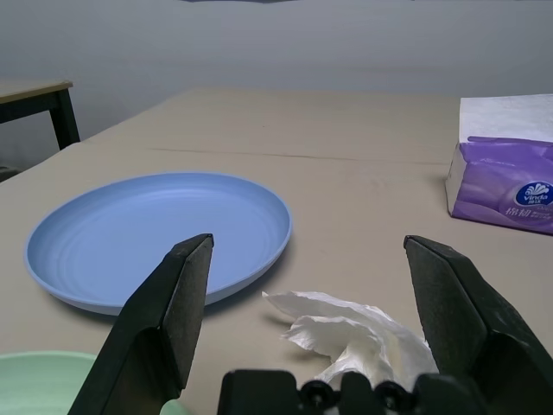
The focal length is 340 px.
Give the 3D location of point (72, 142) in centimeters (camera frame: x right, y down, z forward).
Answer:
(-67.8, -22.2, 111.2)

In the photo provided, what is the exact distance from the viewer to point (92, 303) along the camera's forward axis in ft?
0.618

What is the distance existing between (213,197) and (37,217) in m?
0.163

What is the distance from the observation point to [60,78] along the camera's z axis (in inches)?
58.63

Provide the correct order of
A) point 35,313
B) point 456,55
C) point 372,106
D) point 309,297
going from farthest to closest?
point 456,55 → point 372,106 → point 35,313 → point 309,297

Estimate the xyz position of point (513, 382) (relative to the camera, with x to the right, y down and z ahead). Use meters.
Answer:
(0.048, 0.035, 0.067)

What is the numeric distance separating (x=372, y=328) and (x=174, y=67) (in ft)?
4.907

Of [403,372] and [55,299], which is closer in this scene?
[403,372]

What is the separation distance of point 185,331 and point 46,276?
0.177 meters

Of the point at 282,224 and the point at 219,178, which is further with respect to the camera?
the point at 219,178

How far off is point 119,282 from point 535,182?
339 millimetres

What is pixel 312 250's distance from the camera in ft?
0.900

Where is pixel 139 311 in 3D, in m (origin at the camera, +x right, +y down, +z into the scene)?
(-0.032, 0.024, 0.079)

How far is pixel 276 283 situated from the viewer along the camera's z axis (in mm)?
238

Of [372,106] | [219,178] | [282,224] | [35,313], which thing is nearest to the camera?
[35,313]

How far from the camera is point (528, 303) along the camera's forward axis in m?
0.224

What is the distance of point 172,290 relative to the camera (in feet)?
0.279

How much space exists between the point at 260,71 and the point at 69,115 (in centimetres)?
72.0

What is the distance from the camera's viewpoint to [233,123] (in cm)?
64.4

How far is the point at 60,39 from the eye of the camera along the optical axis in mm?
1411

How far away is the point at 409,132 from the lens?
1.973ft

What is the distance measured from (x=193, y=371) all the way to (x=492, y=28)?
149.5 cm

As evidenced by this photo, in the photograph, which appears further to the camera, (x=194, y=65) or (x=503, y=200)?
(x=194, y=65)
